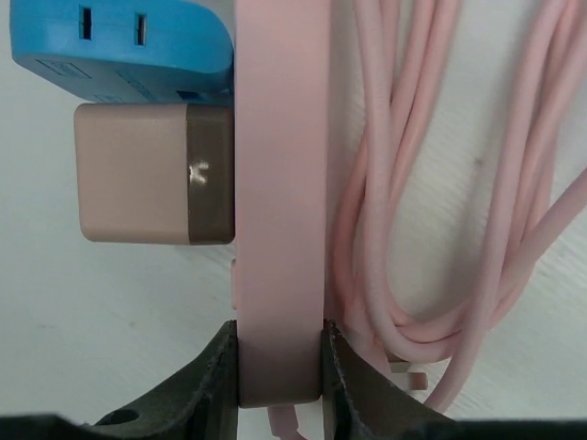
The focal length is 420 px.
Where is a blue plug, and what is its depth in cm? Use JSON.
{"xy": [106, 50], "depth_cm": 10.4}
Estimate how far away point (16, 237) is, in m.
0.189
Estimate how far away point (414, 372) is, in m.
0.166
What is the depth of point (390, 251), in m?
0.160
